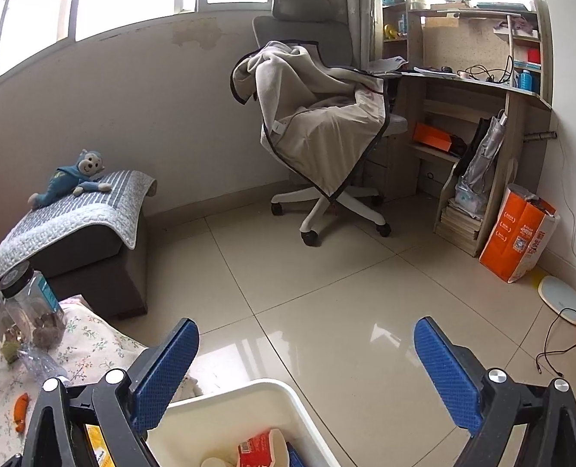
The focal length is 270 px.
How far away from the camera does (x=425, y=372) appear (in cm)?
53.7

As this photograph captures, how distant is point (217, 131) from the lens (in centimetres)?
119.3

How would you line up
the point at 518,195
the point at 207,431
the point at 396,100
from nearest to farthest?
the point at 207,431
the point at 518,195
the point at 396,100

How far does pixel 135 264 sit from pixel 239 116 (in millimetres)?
840

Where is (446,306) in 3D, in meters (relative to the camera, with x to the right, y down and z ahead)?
(0.500, 0.227, 0.714)

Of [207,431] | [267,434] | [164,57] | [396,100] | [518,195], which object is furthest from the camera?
[396,100]

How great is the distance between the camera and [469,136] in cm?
103.1

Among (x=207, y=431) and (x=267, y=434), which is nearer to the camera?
(x=207, y=431)

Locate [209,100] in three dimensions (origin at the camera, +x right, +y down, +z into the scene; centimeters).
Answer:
(-37.4, -62.7, 110.2)

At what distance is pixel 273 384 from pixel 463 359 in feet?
0.958

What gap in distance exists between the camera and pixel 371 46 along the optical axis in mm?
1116

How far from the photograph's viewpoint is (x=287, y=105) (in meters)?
0.822

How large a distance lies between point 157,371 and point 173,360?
0.011 metres

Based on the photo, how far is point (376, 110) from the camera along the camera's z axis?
83.1 centimetres

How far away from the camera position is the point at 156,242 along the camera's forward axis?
1.150 meters

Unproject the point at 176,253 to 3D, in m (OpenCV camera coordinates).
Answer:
(-0.475, 0.079, 1.058)

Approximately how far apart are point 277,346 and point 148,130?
3.456ft

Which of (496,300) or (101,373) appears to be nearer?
(101,373)

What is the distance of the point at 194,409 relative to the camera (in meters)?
0.281

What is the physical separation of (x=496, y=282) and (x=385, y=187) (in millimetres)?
751

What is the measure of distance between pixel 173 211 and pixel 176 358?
129.0 centimetres

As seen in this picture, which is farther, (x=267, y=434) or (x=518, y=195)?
(x=518, y=195)

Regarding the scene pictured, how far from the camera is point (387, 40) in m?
1.212
